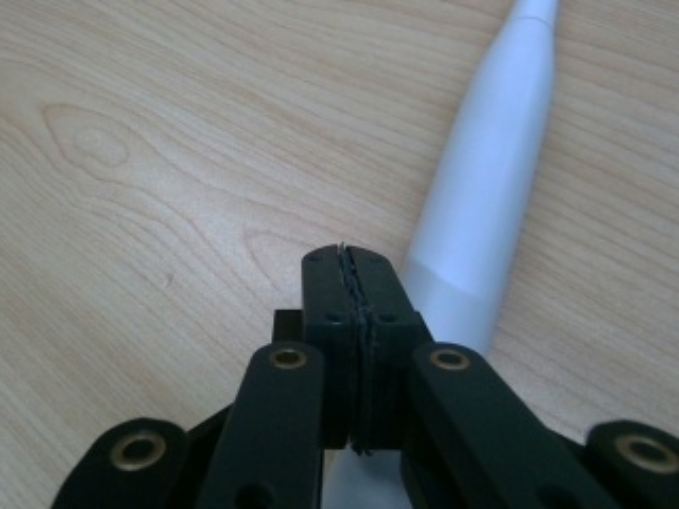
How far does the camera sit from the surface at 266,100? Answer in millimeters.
Approx. 160 mm
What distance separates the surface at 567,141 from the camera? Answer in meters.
Approx. 0.148 m
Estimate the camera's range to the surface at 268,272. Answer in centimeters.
Approx. 13.4 cm
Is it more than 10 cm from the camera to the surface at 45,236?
Yes
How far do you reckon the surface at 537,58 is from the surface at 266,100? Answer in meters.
Approx. 0.087 m
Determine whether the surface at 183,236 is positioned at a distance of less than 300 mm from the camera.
Yes
